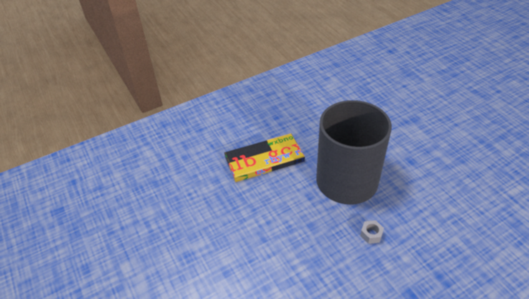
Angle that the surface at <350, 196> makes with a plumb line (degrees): 0
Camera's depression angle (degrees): 47
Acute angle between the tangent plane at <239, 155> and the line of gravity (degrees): 90
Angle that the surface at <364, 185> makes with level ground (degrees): 90
